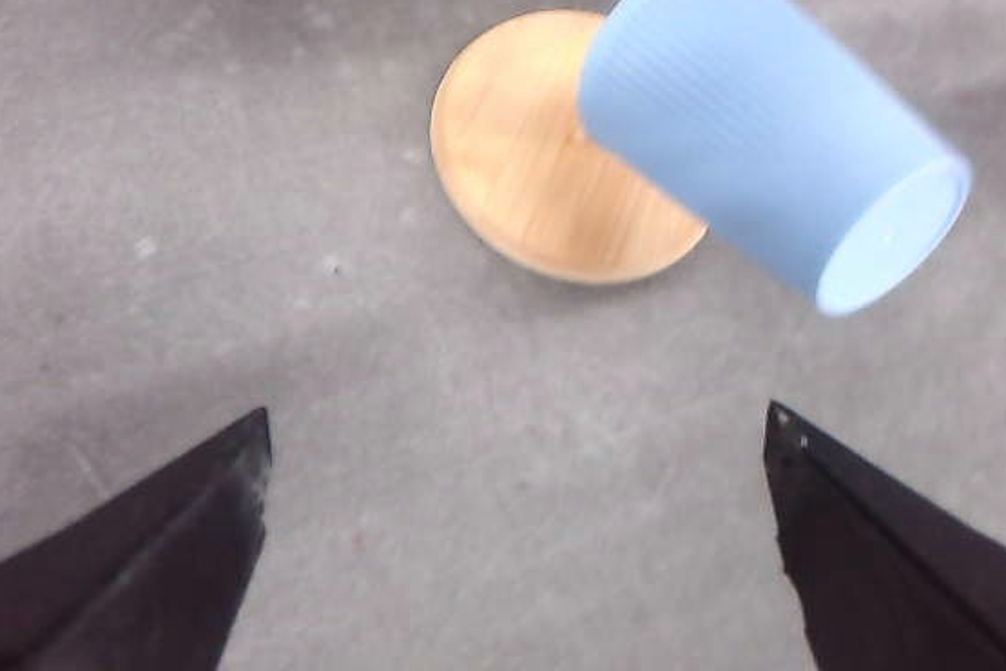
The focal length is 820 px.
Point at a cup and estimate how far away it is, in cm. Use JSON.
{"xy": [716, 89], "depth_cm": 23.7}
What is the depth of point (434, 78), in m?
0.42
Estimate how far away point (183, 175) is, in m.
0.37
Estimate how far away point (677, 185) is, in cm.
25.6
